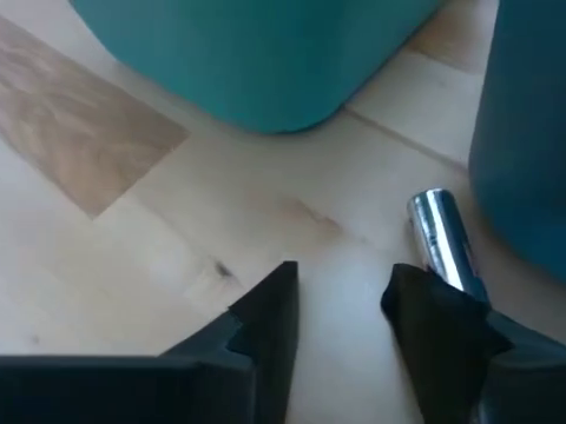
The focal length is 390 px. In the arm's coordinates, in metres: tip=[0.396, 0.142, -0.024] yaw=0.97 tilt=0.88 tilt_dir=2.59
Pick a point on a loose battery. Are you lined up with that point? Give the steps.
Loose battery: pixel (445, 245)
Going straight down, the gripper lands at: (345, 280)
Error right in the image ≈ 0.021 m
Error up in the image ≈ -0.003 m
Image right, in the arm's axes = (cos(yaw), sin(yaw)) = (cos(0.97), sin(0.97)) = (0.565, 0.825)
Image up, in the arm's axes = (-sin(yaw), cos(yaw)) = (-0.825, 0.565)
Move = error right * image right + error up * image up = 0.021 * (0.565, 0.825) + (-0.003) * (-0.825, 0.565) = (0.014, 0.016) m
New position = tip + move = (0.396, 0.142) + (0.014, 0.016) = (0.410, 0.158) m
Length of the move = sqrt(0.014^2 + 0.016^2) = 0.021 m
Lined up (within 0.02 m)? 0.021 >= 0.02, so no
